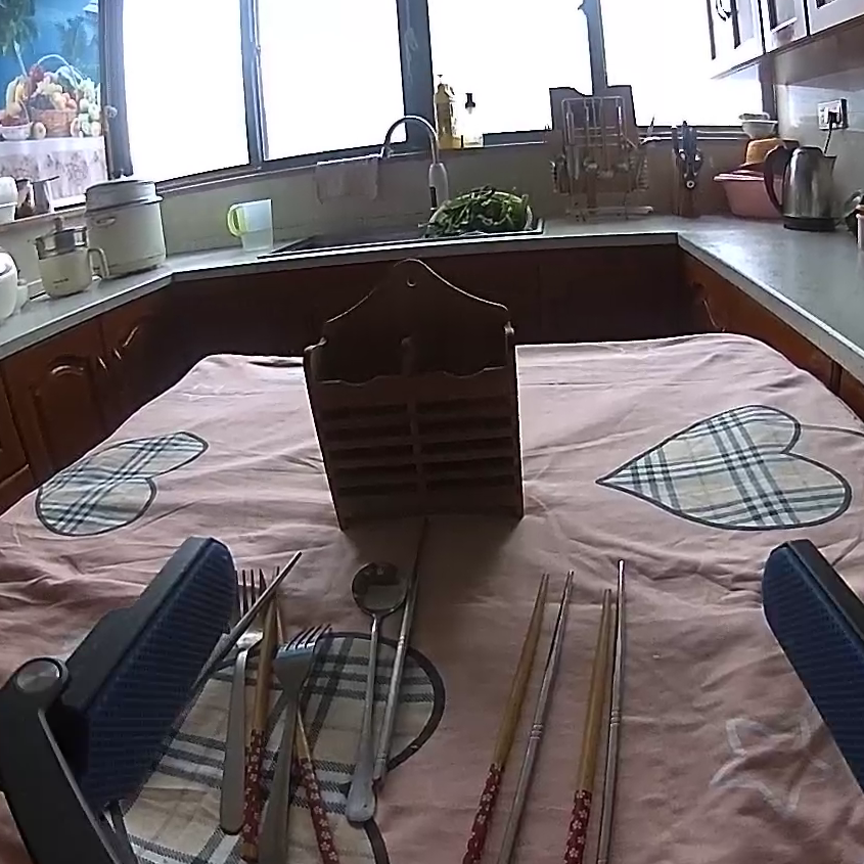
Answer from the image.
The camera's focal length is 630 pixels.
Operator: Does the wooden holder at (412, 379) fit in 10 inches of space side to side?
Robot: Yep.
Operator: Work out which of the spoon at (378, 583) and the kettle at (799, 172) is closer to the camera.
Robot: spoon
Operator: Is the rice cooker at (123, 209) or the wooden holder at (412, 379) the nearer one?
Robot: wooden holder
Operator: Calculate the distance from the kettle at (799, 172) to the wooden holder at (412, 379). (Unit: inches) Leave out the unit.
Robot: 57.3
